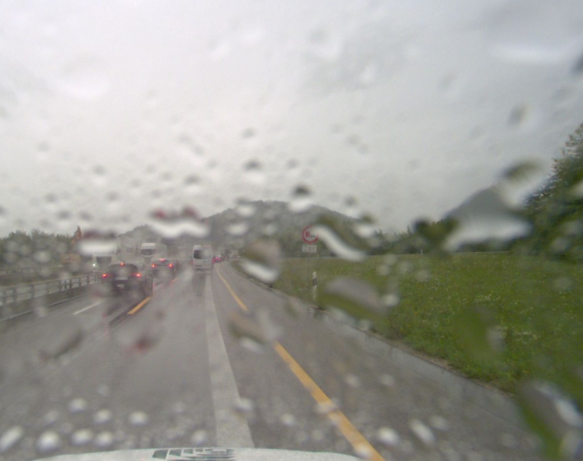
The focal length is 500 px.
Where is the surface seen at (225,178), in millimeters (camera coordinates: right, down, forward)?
(-2882, -2120, 20719)

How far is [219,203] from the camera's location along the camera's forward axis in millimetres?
20882

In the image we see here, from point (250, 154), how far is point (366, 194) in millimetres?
4834

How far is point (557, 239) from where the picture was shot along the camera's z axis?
4395 centimetres

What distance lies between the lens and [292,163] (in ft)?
68.5

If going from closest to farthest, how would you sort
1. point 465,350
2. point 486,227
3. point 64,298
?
point 465,350 < point 64,298 < point 486,227

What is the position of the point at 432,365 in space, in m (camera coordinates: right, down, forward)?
(1.94, 1.96, 7.81)

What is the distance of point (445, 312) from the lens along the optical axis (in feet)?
48.6

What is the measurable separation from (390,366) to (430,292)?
13.5 m

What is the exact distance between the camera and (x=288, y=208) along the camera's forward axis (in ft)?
68.9

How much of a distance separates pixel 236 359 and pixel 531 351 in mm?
4117

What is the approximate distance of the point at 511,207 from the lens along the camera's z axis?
58.2 m

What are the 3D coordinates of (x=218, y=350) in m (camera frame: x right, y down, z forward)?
(-1.27, 1.97, 8.17)

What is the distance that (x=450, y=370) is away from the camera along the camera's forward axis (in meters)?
7.33

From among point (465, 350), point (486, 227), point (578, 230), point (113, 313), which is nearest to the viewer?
point (465, 350)

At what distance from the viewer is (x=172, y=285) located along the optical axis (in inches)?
1499

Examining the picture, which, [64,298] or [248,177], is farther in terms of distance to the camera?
[248,177]

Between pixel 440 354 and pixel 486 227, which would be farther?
pixel 486 227

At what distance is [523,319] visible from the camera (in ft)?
43.8

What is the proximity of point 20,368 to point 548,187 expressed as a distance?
54.8m

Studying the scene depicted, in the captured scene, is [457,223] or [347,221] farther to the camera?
[457,223]

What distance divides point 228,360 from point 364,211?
14.2m

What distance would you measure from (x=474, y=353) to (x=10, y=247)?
37.9 ft
